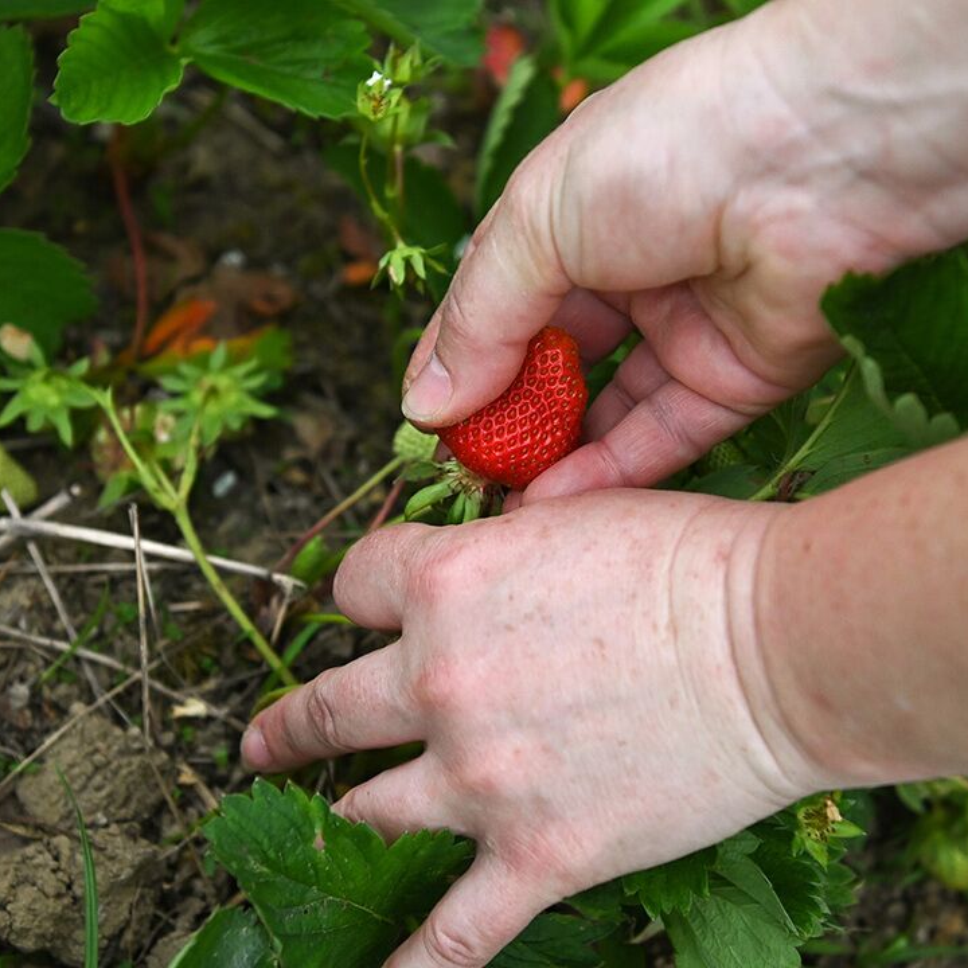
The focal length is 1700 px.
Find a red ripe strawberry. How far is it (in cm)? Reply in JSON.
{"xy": [526, 416], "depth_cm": 33.0}
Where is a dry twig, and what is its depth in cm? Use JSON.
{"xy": [32, 533], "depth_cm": 39.0}
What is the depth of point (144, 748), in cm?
37.6
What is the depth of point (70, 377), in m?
0.393
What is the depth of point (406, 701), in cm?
31.5
